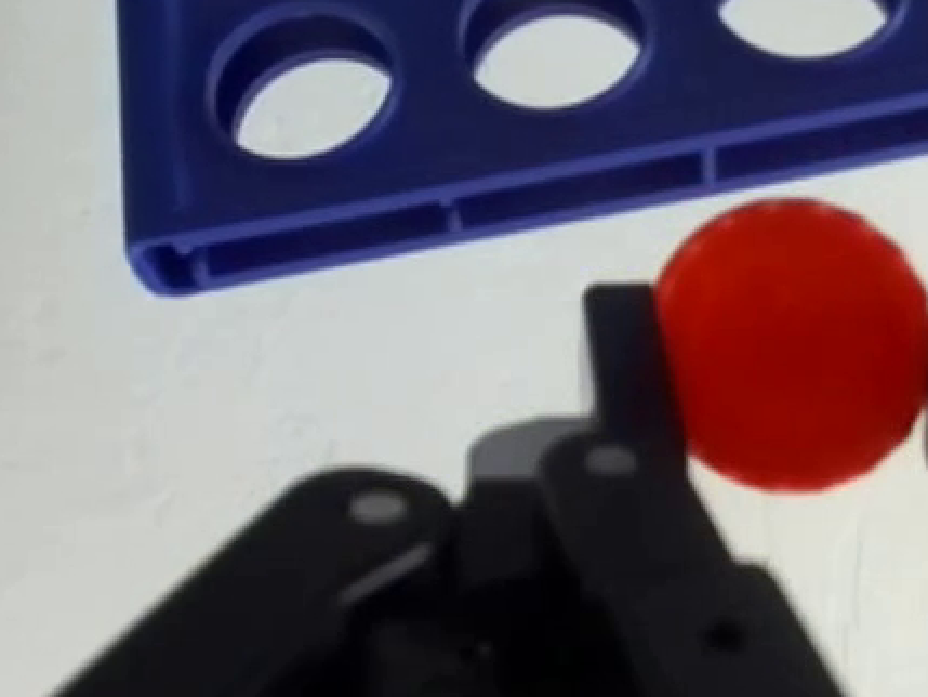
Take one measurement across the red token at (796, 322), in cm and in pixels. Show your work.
Physical span ≈ 2.9 cm
Edge pixels: (769, 201), (834, 488)
Span in pixels = √((834 - 769)² + (488 - 201)²) = 294 px
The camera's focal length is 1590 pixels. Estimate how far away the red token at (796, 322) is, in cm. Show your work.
Depth = focal length · physical span / span in pixels = 1590 · 2.9 / 294 = 15.7 cm
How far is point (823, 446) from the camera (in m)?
0.158
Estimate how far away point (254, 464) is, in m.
0.328
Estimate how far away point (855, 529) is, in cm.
41.0
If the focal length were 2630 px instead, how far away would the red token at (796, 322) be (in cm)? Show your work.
Depth = focal length · physical span / span in pixels = 2630 · 2.9 / 294 = 25.9 cm
